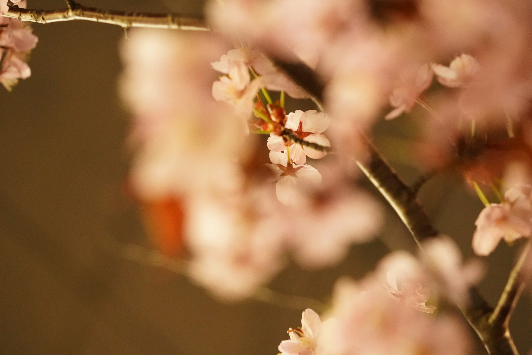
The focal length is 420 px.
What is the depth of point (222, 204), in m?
0.177
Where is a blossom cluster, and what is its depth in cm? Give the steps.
Pixel: (233, 164)
Endpoints: (131, 32), (312, 266)
Apparent span = √((312 − 131)² + (266 − 32)²) = 296 px
Real span ≈ 12.7 cm
Depth = focal length × real span / apparent span = 420 × 12.7 / 296 = 18.0 cm
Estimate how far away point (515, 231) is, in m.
0.204
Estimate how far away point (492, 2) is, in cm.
17.4
